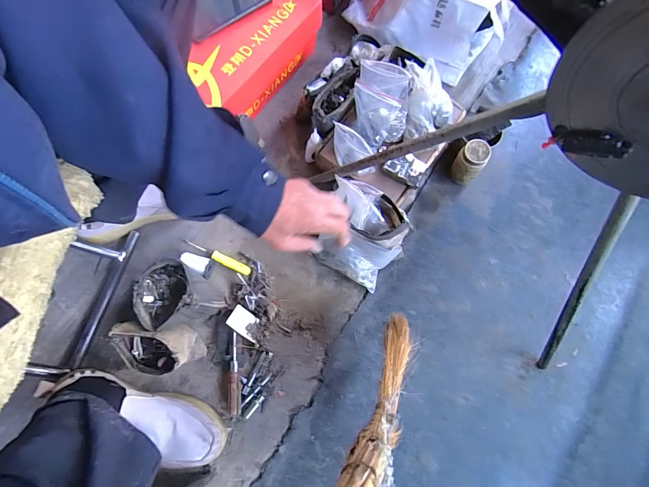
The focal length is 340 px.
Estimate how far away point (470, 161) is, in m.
0.612
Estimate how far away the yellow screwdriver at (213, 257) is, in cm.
60.9
